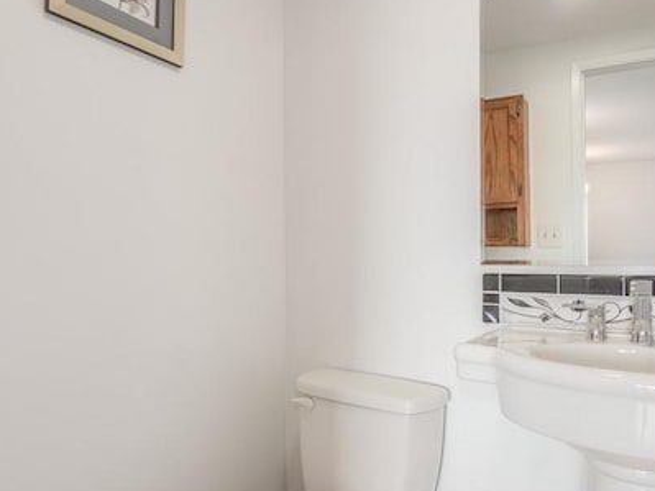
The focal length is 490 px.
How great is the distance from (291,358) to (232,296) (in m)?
0.32

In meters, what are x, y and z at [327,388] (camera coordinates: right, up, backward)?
(0.00, -0.40, -1.33)

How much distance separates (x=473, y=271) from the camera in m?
1.27

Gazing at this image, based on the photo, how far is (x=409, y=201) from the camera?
139cm

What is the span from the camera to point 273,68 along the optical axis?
5.43ft

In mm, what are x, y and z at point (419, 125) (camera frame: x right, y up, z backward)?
(267, 338, -1380)

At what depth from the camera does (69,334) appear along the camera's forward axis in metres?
1.11

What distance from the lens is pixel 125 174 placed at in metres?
1.22

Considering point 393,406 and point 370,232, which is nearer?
point 393,406

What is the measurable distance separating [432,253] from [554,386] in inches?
24.3

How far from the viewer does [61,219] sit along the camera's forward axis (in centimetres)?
110

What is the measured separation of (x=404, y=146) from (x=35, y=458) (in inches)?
44.8

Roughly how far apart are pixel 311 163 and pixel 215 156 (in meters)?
0.31

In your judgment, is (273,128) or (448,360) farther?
(273,128)

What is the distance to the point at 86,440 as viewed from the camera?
3.69 ft

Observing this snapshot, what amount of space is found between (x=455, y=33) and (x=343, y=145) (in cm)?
45

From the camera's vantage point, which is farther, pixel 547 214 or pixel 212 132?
pixel 212 132

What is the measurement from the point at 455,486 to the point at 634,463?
1.99ft

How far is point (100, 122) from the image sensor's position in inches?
46.6

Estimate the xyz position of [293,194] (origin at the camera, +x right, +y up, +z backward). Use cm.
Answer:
(-10, 16, -164)

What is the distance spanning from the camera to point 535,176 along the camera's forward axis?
48.8 inches
